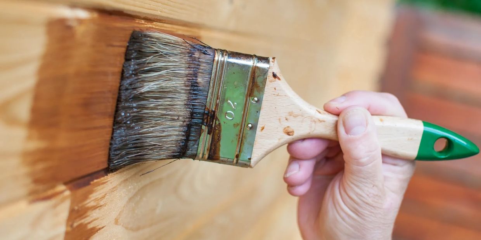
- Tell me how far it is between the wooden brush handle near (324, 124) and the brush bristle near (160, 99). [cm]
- 11.4 cm
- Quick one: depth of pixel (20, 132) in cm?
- 29.1 cm
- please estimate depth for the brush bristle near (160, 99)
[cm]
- 35.7 cm
